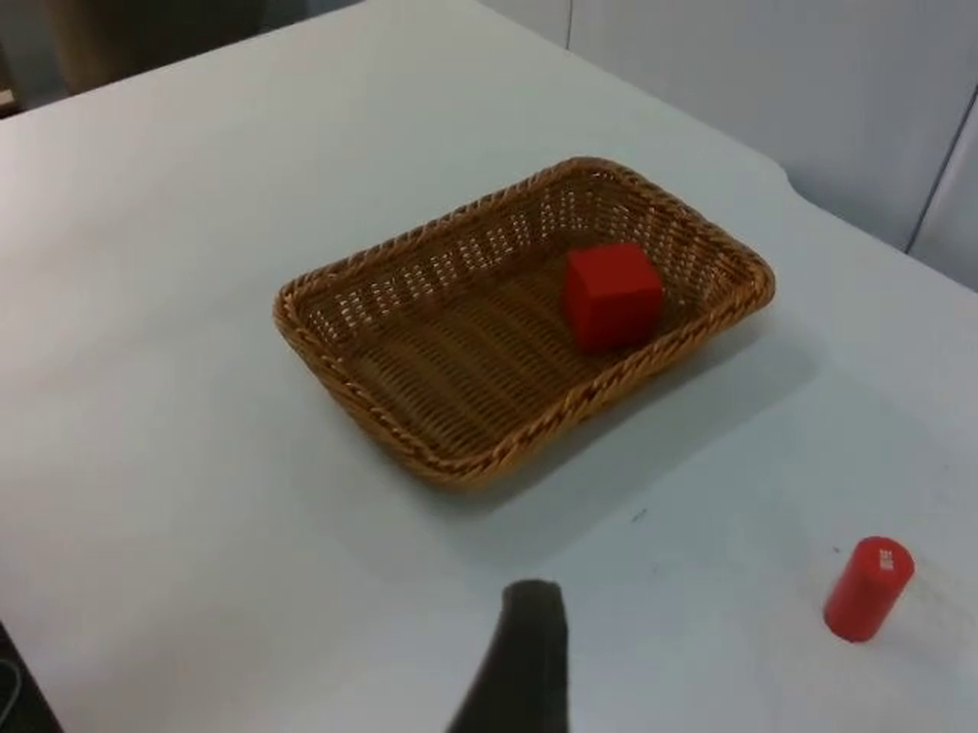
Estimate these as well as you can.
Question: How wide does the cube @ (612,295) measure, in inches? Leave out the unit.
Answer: 2.8

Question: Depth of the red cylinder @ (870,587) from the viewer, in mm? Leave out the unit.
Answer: 470

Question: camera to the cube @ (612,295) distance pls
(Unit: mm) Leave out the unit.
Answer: 602

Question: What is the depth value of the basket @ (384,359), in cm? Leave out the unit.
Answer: 63.0

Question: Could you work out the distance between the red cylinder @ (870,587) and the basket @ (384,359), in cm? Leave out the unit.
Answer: 32.9

